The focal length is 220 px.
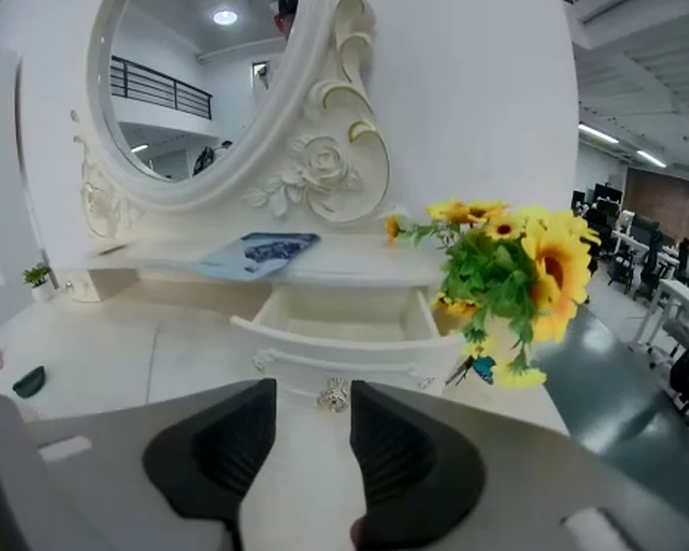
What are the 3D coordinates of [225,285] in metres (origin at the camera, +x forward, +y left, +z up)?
(0.341, 0.201, -0.018)

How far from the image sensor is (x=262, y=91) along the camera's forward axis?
241 mm

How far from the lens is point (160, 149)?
10.814 ft

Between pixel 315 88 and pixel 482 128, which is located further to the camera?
pixel 482 128

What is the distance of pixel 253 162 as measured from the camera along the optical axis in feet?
0.870

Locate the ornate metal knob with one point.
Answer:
(331,400)

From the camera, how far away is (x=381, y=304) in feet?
0.736

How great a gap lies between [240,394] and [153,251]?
12.31 inches

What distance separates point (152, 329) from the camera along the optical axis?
0.778 ft

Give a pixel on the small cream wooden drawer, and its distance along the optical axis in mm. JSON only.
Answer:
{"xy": [341, 321], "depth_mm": 238}

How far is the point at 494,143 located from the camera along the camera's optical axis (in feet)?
0.870

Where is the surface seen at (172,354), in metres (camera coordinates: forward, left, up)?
(0.208, 0.201, -0.097)

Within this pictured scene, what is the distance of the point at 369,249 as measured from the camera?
256mm

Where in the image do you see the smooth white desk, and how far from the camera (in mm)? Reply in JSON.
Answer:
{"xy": [124, 344], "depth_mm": 205}

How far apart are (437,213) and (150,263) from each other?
0.350 metres

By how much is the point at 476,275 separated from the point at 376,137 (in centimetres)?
19.9

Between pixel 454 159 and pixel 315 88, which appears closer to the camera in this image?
pixel 315 88

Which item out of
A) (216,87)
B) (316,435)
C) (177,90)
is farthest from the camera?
(216,87)

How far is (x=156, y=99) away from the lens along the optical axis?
2459 millimetres

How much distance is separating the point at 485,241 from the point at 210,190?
35.3 cm
